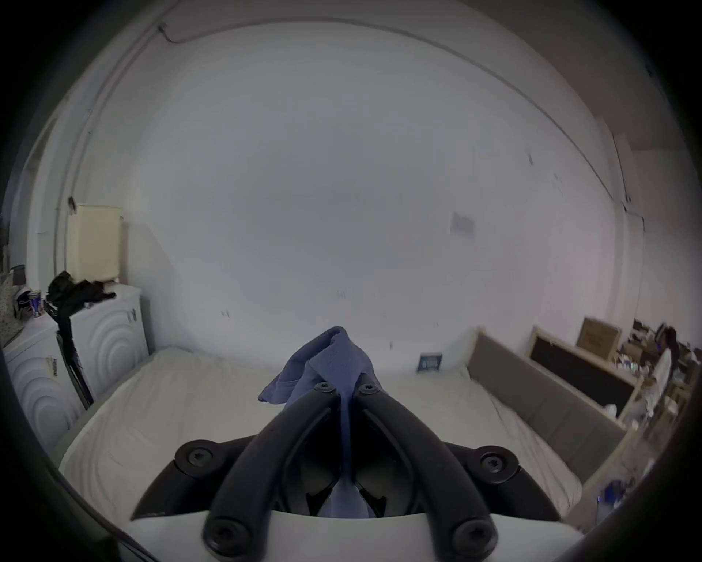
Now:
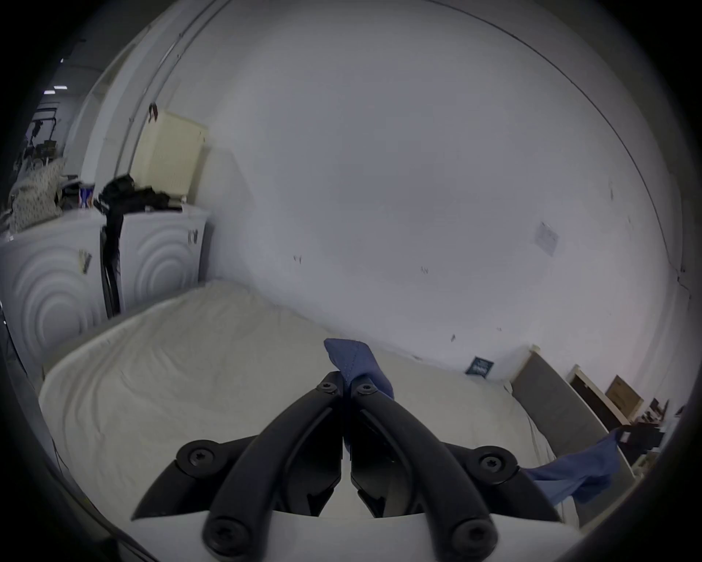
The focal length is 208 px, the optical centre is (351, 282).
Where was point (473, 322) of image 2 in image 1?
[406, 325]
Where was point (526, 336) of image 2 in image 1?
[466, 320]
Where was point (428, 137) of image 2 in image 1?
[314, 163]
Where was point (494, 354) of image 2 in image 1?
[440, 346]
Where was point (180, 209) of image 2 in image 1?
[114, 294]
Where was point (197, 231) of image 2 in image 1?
[134, 310]
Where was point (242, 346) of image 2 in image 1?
[195, 408]
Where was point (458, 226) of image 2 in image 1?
[362, 242]
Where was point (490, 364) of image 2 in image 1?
[439, 357]
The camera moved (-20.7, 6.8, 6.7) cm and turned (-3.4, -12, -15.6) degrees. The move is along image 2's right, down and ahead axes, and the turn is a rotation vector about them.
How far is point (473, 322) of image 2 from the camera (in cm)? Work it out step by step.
Same point in image 1: (406, 325)
Lens distortion: too large to triangulate
Depth ≈ 105.0 cm
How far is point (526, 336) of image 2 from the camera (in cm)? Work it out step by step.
Same point in image 1: (466, 320)
Lens distortion: too large to triangulate
Depth ≈ 101.8 cm
